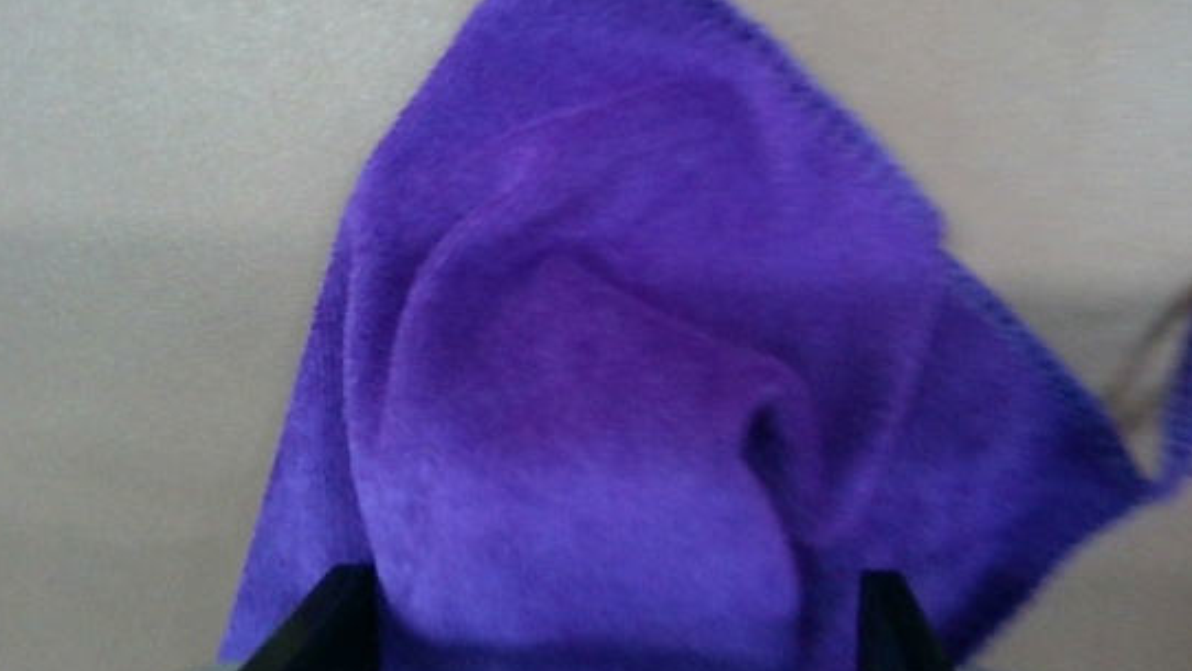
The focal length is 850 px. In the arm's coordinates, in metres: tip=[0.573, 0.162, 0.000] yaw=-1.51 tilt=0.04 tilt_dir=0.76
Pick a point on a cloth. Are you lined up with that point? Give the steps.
Cloth: pixel (634, 388)
Where the gripper would land: (626, 590)
Error right in the picture ≈ 0.004 m
Error up in the picture ≈ 0.045 m
Picture right, in the arm's axes = (cos(yaw), sin(yaw)) = (cos(-1.51), sin(-1.51)) = (0.061, -0.998)
Picture up, in the arm's axes = (-sin(yaw), cos(yaw)) = (0.998, 0.061)
Move = error right · picture right + error up · picture up = 0.004 · (0.061, -0.998) + 0.045 · (0.998, 0.061) = (0.045, -0.001) m
Target = tip + move = (0.573, 0.162) + (0.045, -0.001) = (0.618, 0.161) m
Distance to move = √(0.045² + (-0.001)²) = 0.045 m
Lined up (within 0.02 m)? 0.045 ≥ 0.02, so no
